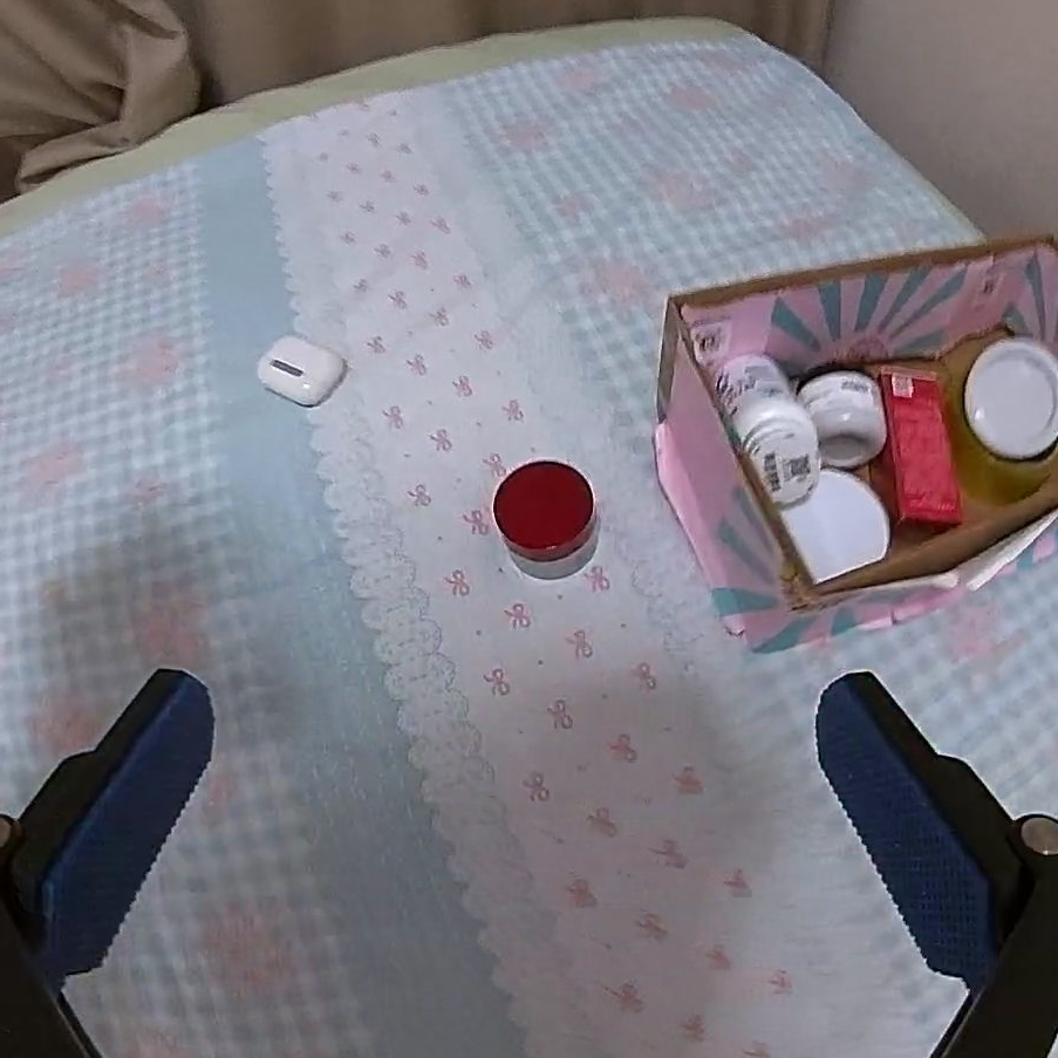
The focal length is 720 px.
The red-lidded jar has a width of 2.0 inches.
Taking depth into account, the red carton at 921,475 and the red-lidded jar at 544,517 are 8.4 inches apart.
